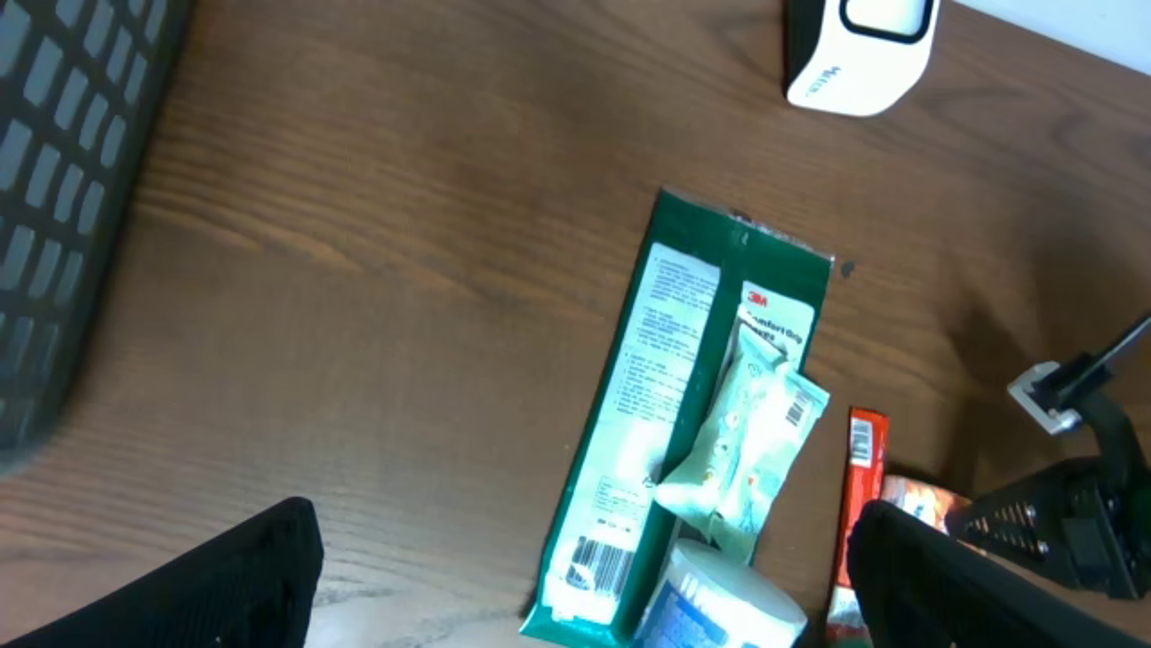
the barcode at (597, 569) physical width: 0.034 meters.
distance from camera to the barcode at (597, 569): 0.358 meters.
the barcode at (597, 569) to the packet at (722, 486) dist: 0.092 meters.
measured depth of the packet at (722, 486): 0.351 meters.
